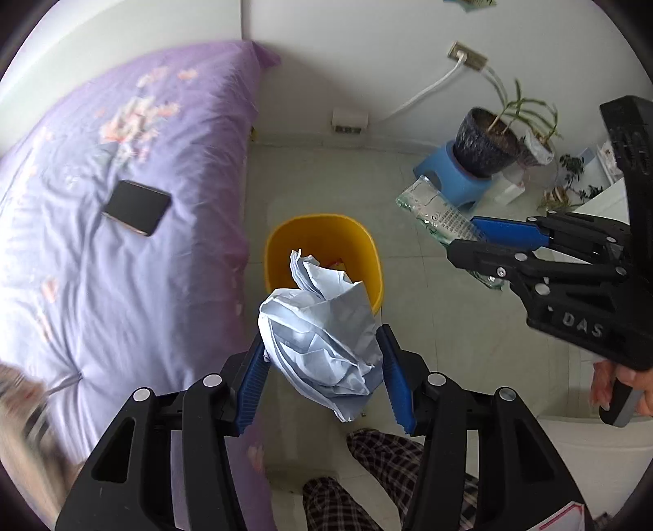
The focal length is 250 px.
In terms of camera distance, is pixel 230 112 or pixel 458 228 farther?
pixel 230 112

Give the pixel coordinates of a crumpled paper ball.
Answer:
(323, 335)

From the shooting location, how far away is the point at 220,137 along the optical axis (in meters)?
0.39

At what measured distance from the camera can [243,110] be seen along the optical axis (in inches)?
18.58

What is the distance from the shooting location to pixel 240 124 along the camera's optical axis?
46.1 centimetres

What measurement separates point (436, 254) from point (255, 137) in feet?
2.78

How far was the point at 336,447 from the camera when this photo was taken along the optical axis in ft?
2.19

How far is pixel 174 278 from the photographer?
0.30 m

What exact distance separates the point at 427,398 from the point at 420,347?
832 millimetres

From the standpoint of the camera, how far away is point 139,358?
0.26 m

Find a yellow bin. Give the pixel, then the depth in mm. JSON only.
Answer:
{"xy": [367, 253], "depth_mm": 503}

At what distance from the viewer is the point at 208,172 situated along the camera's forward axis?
0.36 meters

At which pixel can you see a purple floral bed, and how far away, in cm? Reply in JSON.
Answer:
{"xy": [183, 272], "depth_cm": 30.3}

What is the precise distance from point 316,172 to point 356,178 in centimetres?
16.5

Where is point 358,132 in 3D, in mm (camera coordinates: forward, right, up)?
(946, 142, 578)

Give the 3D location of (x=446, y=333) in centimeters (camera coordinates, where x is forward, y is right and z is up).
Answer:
(83.6, 45.3, -24.2)

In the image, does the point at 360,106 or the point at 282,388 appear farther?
the point at 360,106

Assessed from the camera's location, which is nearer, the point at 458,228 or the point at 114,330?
the point at 458,228

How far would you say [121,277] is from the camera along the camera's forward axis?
0.29m

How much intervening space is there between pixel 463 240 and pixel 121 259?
0.43 m
